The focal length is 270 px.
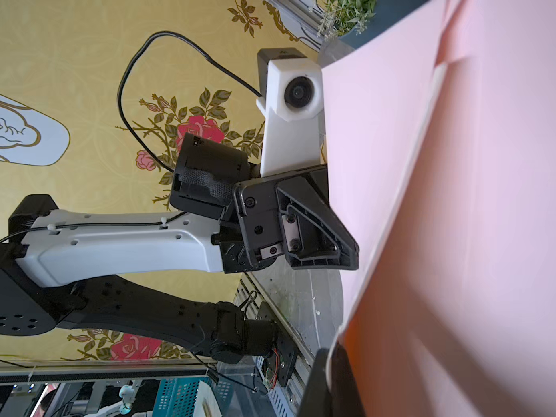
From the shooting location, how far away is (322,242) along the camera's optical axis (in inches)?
7.20

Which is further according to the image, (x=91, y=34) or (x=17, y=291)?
(x=91, y=34)

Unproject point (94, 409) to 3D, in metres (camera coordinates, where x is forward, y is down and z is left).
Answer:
(0.908, 0.554, 0.528)

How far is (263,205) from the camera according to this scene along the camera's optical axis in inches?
8.01

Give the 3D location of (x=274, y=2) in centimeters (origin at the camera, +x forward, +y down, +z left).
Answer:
(74.5, -51.9, 0.2)

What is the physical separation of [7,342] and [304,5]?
40.09 inches

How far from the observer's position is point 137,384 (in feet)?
3.917

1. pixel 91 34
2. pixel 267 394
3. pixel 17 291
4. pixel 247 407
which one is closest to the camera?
pixel 17 291

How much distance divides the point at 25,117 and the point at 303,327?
675 millimetres

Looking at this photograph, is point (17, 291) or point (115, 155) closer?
point (17, 291)

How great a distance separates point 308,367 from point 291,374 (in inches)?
1.80

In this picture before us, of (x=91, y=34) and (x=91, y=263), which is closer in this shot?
(x=91, y=263)

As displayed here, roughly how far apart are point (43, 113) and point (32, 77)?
0.063 metres

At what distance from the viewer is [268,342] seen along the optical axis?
536 millimetres

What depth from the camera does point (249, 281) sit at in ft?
2.508

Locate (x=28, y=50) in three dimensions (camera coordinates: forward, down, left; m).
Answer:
(0.623, -0.285, 0.472)

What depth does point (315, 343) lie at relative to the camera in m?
0.446

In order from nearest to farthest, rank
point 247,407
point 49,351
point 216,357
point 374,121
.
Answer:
point 374,121
point 216,357
point 247,407
point 49,351

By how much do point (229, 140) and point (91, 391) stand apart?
0.798m

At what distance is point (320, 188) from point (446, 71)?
0.403ft

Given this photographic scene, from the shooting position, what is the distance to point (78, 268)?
307 mm

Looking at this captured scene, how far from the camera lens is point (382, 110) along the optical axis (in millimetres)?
82

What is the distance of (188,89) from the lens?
2.401ft
